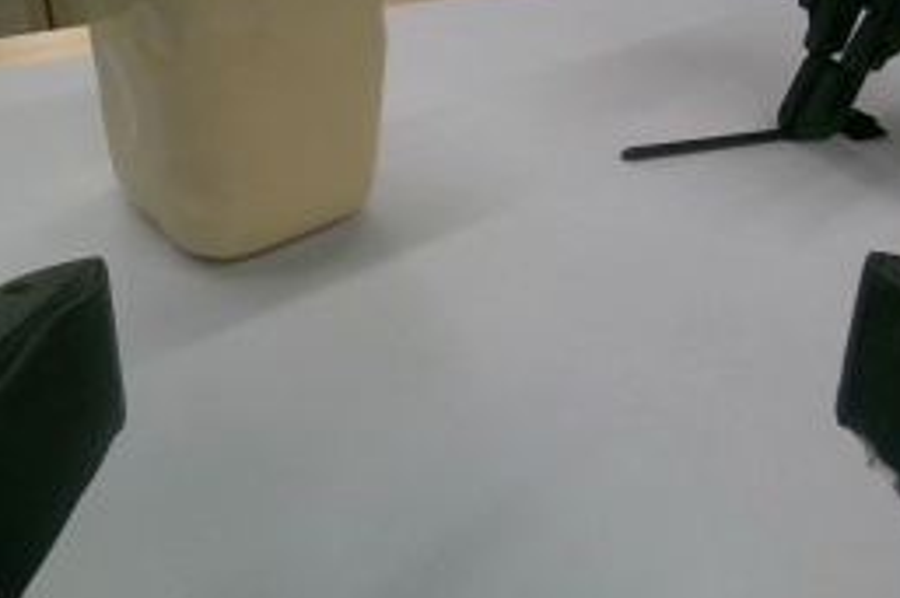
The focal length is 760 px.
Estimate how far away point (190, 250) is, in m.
0.265
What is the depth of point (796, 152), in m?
0.380
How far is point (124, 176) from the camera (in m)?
0.286
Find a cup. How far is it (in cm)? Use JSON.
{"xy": [236, 61], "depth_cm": 22.4}
